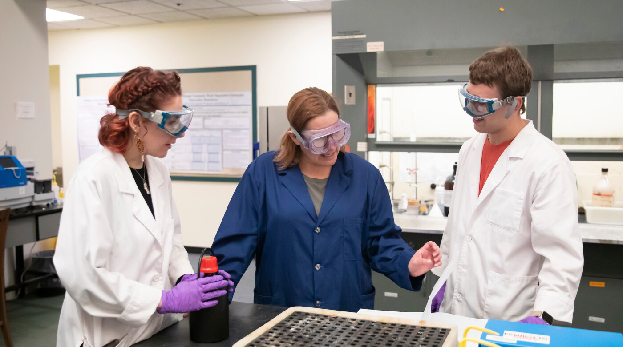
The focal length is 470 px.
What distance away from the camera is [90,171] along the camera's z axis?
4.25 feet

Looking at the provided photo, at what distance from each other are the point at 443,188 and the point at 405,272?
2010mm

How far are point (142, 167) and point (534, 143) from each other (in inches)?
52.1

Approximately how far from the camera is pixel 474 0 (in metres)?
2.68

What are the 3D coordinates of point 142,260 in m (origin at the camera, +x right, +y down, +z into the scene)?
(-0.50, 0.26, 1.38)

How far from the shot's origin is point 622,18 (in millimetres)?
2496

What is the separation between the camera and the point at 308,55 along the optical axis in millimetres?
5055

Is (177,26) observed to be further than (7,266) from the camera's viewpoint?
Yes

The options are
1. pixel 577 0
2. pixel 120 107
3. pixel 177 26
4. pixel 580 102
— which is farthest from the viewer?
pixel 177 26

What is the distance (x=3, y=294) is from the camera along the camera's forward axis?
303 cm

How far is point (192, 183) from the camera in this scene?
5605mm

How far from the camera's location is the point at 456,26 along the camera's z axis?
8.90 feet

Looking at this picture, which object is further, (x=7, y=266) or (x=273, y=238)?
(x=7, y=266)

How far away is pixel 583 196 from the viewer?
3.16 m

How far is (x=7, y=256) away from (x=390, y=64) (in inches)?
143

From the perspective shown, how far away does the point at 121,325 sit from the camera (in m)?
1.35

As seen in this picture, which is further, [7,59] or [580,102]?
[7,59]

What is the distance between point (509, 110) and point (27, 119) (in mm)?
4070

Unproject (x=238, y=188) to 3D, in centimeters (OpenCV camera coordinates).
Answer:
(-25, 5, 160)

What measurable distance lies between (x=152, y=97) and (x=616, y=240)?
249cm

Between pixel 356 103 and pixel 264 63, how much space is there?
2.29 m

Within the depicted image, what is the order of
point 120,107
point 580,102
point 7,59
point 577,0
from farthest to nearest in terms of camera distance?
point 7,59
point 580,102
point 577,0
point 120,107

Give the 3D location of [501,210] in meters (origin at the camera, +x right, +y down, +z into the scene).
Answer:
(0.65, 0.13, 1.61)
